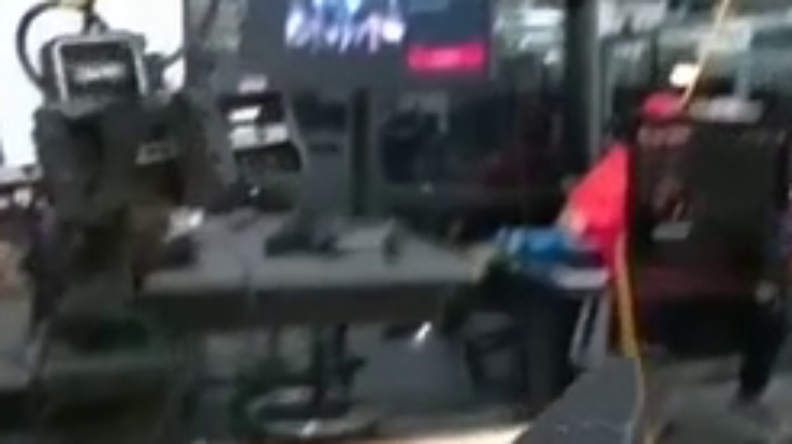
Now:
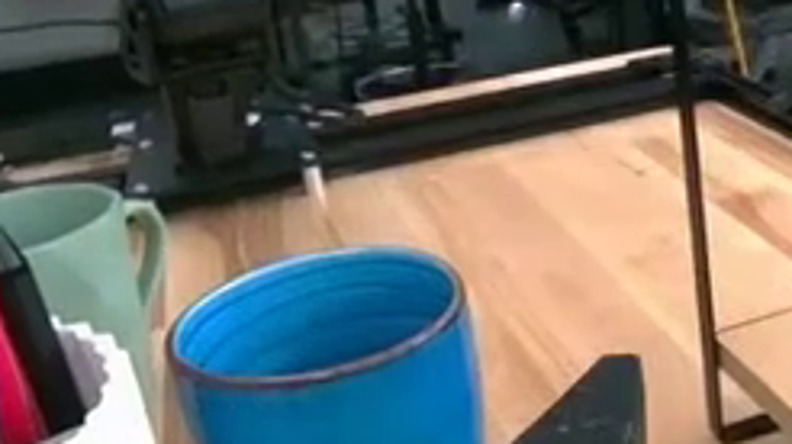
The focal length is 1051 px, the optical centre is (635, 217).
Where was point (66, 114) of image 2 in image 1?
out of view
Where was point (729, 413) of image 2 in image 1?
out of view
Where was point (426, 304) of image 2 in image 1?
out of view
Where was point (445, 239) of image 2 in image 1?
out of view
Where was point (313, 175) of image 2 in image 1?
out of view
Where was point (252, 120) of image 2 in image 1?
out of view
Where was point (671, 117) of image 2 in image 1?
out of view
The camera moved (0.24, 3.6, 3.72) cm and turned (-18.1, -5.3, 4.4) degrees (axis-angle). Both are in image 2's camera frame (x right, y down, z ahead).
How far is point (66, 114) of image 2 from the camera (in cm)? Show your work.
Same point in image 1: out of view, so can't triangulate
Depth: about 91.2 cm
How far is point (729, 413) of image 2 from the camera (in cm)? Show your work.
Same point in image 1: out of view, so can't triangulate
Depth: about 42.1 cm
